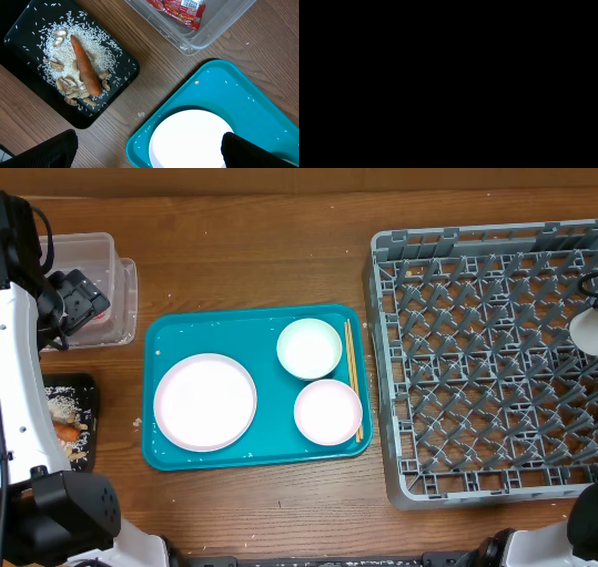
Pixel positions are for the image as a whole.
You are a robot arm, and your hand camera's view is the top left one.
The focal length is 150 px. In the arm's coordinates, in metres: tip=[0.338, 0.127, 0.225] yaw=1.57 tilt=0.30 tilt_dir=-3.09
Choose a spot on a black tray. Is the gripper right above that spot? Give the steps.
Black tray: pixel (122, 70)
Going straight down, the gripper lands at: (151, 83)
Gap right in the image ≈ -0.060 m
Gap up in the image ≈ 0.028 m
Image right, in the arm's axes = (cos(yaw), sin(yaw)) = (cos(1.57), sin(1.57)) = (0.001, 1.000)
Image up, in the arm's axes = (-sin(yaw), cos(yaw)) = (-1.000, 0.001)
Move = gap right × image right + gap up × image up = -0.060 × (0.001, 1.000) + 0.028 × (-1.000, 0.001) = (-0.028, -0.060) m
Target = tip + move = (0.338, 0.127) + (-0.028, -0.060) = (0.310, 0.067) m
Length of the move = √((-0.028)² + (-0.060)²) = 0.066 m
Lined up (within 0.02 m)? 0.066 ≥ 0.02, so no
